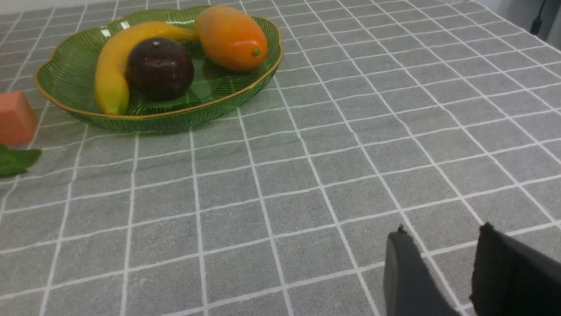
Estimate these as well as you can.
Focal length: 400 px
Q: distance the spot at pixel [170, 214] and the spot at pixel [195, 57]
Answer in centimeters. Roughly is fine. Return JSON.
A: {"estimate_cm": 26}
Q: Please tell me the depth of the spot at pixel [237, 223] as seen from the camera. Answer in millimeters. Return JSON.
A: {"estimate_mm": 287}
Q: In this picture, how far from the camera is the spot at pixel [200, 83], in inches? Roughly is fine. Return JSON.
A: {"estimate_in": 17}
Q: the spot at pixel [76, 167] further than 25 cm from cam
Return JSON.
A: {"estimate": true}
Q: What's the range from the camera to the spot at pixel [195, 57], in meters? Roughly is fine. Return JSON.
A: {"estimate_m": 0.49}
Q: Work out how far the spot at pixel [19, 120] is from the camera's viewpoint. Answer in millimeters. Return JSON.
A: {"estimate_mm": 362}
